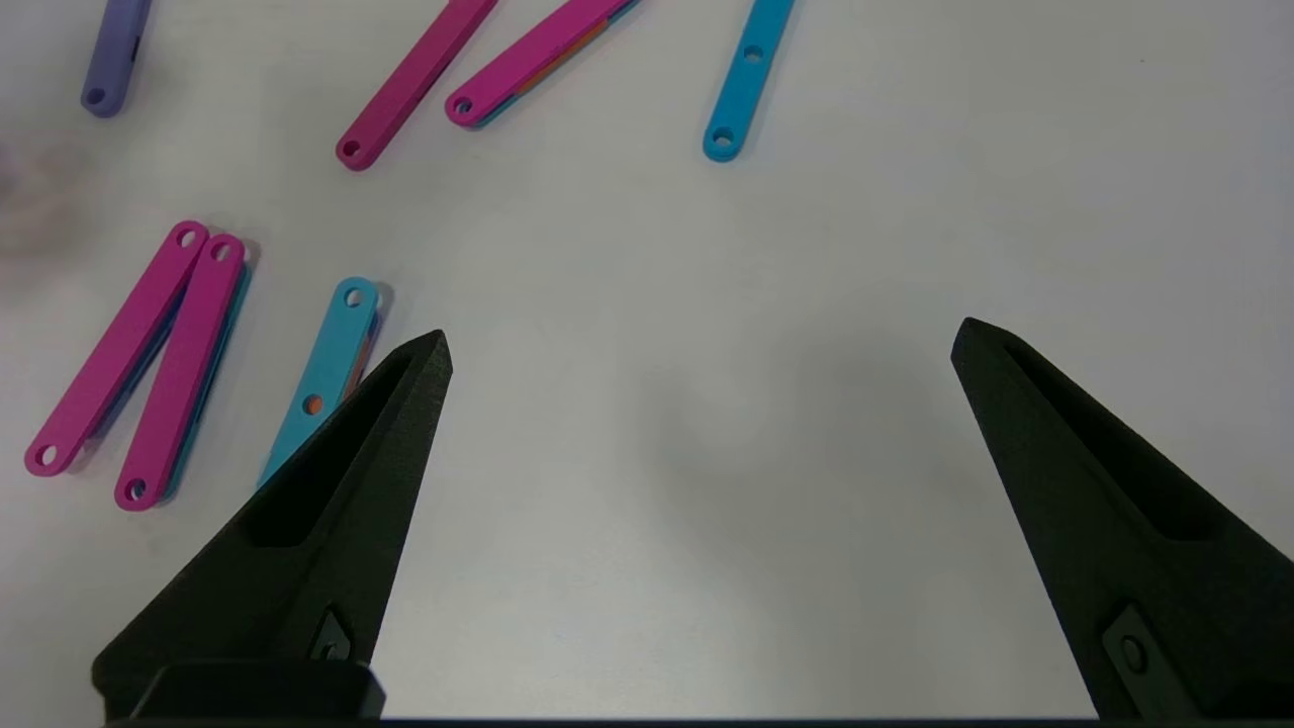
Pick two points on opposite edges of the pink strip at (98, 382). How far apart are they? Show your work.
Physical size ≈ 12.8 cm
Edge pixels: (38, 475), (202, 224)
Apparent size = √((202 − 38)² + (475 − 224)²) = 300 px
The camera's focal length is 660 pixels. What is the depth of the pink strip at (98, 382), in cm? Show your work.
Distance = focal length × physical size / apparent size = 660 × 12.8 / 300 = 28.2 cm
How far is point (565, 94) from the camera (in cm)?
32.9
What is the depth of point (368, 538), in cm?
8.8
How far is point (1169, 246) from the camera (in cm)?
28.1
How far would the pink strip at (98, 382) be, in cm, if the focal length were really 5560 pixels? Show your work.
Distance = focal length × physical size / apparent size = 5560 × 12.8 / 300 = 237.2 cm
